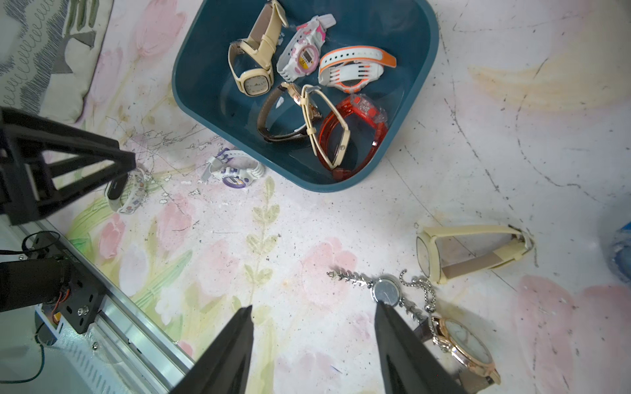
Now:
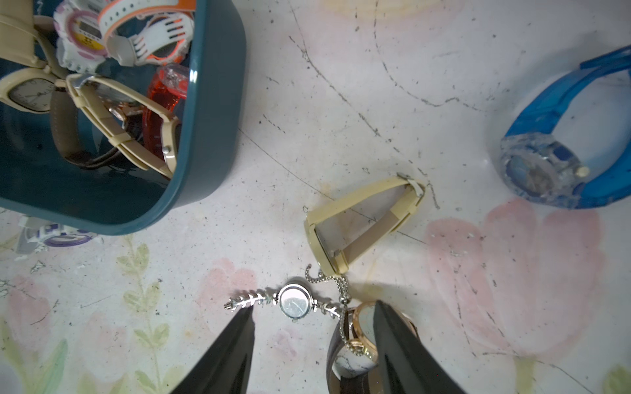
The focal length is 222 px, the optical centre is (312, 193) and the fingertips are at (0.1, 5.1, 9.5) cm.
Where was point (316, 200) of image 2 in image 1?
[428, 222]
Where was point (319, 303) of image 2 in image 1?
[404, 303]
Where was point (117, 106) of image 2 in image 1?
[309, 108]
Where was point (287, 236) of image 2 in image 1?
[394, 240]
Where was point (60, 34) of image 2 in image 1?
[292, 55]
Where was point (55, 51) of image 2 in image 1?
[276, 61]
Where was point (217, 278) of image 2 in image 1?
[324, 251]
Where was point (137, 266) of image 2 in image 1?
[266, 218]
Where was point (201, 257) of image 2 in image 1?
[318, 230]
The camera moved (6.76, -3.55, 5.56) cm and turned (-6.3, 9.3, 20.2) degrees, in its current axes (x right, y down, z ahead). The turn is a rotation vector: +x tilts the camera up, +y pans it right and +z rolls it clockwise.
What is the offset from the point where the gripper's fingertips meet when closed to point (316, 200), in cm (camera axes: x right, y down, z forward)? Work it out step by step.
In image 1: (428, 222)
Lens distortion: small
Corrected for the turn = (428, 222) rotated by (6.3, -9.3, -20.2) degrees = (385, 164)
Shift in x = 385 - 316 = 69 px
Pixels from centre = 385 - 312 = 73 px
Depth = (focal length * move right - pixels from centre * move ahead) / shift = (222 * 6.76 - 73 * 5.56) / 69 = (1500.72 - 405.88) / 69 = 1094.84 / 69 = 15.9 cm
Right of the camera = (x - centre x) * depth / focal length = (316 - 312) * 15.9 / 222 = 0.3 cm
Down from the camera = (y - centre y) * depth / focal length = (200 - 193) * 15.9 / 222 = 0.5 cm
Offset = (right, down, depth) - fingertips = (0.3, 0.5, 15.9) - (0.1, 5.1, 9.5) = (0.2, -4.6, 6.4) cm
Is that point where the fingertips would close? no
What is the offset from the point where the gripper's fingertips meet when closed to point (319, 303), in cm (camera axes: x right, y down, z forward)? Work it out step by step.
In image 1: (404, 303)
Lens distortion: small
Corrected for the turn = (404, 303) rotated by (6.3, -9.3, -20.2) degrees = (387, 241)
Shift in x = 387 - 319 = 68 px
Pixels from centre = 387 - 312 = 75 px
Depth = (focal length * move right - pixels from centre * move ahead) / shift = (222 * 6.76 - 75 * 5.56) / 68 = (1500.72 - 417) / 68 = 1083.72 / 68 = 15.9 cm
Right of the camera ≈ 0.5 cm
Down from the camera ≈ 7.4 cm
Offset = (right, down, depth) - fingertips = (0.5, 7.4, 15.9) - (0.1, 5.1, 9.5) = (0.4, 2.3, 6.4) cm
Is that point where the fingertips would close? no
